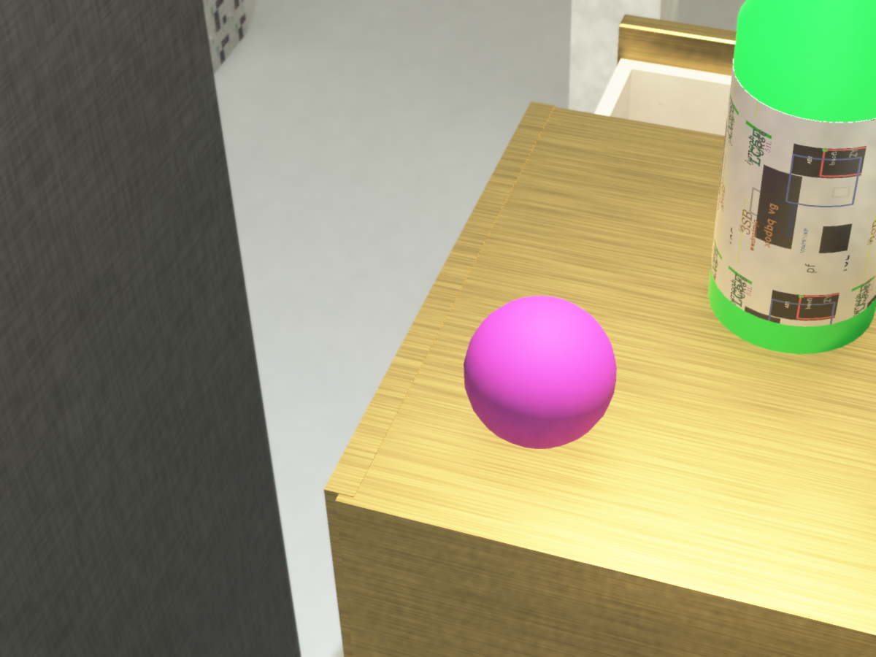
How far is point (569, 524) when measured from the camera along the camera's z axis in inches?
22.44

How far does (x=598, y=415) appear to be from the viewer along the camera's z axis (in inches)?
22.69

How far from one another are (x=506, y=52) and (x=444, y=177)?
418mm

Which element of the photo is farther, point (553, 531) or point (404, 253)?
point (404, 253)

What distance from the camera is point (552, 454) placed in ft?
1.954

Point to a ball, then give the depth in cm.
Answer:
(539,372), 55.9 cm

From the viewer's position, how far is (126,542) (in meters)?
1.369

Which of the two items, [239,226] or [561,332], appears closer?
[561,332]

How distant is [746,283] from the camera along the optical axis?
2.036 feet

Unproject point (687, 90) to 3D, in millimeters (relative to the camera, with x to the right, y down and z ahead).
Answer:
(133, -128, 847)

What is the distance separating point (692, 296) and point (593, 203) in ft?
0.243

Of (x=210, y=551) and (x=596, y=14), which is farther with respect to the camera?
(x=596, y=14)

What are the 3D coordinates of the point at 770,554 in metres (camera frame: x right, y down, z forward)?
(0.117, 0.080, 0.557)

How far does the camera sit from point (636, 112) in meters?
0.867

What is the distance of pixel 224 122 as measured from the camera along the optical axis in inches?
116.00

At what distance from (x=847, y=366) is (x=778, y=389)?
0.031 m

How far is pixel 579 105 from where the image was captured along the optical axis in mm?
2801

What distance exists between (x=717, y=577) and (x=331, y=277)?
208.1 cm
